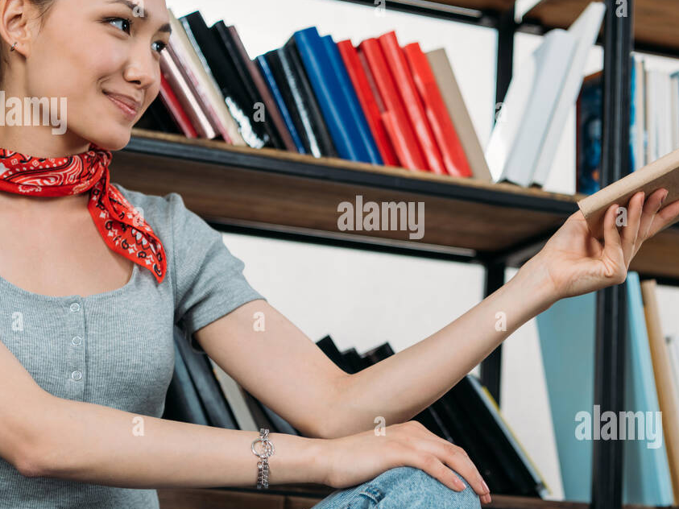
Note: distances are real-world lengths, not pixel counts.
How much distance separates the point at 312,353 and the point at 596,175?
69 cm

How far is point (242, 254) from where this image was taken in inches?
74.9

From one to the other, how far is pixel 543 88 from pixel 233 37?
53cm

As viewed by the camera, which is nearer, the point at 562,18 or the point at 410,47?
the point at 410,47

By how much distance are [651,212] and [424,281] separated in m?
0.93

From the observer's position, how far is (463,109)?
5.25 ft

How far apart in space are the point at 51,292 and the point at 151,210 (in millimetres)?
210

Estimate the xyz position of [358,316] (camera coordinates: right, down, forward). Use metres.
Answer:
(0.04, 0.13, 1.97)

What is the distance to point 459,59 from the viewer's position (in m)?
2.02

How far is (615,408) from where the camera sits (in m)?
1.54

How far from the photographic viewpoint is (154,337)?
112 centimetres

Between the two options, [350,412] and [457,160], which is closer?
[350,412]

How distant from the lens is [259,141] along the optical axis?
1506 mm

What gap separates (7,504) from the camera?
996 mm

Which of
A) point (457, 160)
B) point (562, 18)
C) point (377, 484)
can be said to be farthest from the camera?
point (562, 18)

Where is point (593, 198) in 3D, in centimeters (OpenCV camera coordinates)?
(29, -6, 106)

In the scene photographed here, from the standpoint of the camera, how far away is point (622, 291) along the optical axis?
62.6 inches

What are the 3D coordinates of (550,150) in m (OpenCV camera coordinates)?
(0.36, -0.18, 1.59)

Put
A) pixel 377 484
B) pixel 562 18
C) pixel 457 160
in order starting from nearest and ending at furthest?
pixel 377 484 < pixel 457 160 < pixel 562 18

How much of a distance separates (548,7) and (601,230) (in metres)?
0.92

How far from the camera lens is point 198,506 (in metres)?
1.38

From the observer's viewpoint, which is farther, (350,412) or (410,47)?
(410,47)

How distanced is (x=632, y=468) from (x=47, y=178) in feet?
3.51
